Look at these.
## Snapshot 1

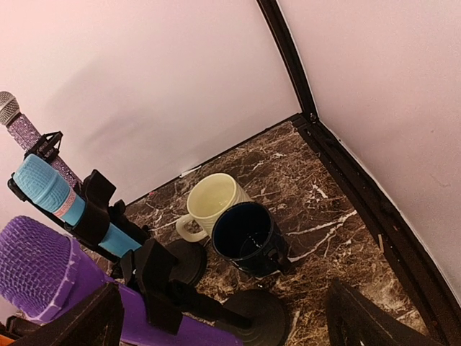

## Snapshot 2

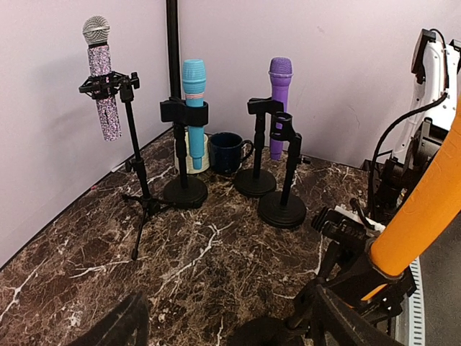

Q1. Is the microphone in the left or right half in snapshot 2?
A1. left

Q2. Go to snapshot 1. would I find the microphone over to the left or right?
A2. left

